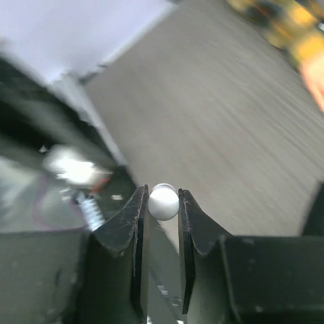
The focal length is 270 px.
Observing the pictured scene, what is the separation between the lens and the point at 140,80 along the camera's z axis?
1.978 feet

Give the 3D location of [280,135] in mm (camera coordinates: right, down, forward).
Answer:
(206, -46, 448)

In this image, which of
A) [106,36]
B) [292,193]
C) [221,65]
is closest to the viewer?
[292,193]

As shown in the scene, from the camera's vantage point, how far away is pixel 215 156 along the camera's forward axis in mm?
483

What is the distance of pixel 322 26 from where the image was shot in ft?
1.428

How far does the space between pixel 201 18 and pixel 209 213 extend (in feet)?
1.422

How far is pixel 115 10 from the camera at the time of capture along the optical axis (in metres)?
0.648

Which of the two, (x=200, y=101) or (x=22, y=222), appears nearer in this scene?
(x=200, y=101)

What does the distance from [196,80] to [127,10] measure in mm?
288

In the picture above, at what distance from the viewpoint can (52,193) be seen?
60.4 centimetres

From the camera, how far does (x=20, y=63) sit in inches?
24.87

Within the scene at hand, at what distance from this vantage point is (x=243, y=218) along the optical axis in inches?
17.08

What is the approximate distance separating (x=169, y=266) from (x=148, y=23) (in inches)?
21.92

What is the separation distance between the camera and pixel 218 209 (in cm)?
45.4

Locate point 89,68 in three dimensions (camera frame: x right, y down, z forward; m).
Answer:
(-0.193, -0.250, 0.710)

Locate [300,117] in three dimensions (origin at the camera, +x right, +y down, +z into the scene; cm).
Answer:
(23.8, -7.7, 44.5)

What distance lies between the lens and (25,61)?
63.5 centimetres

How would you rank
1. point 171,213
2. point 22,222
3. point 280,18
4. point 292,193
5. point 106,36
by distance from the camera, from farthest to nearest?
point 106,36 > point 22,222 > point 280,18 > point 292,193 > point 171,213

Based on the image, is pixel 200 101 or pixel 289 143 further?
pixel 200 101

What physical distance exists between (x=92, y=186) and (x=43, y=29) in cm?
53.8

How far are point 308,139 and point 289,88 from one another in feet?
0.343

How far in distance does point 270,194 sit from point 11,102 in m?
0.383

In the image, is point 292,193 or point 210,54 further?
point 210,54
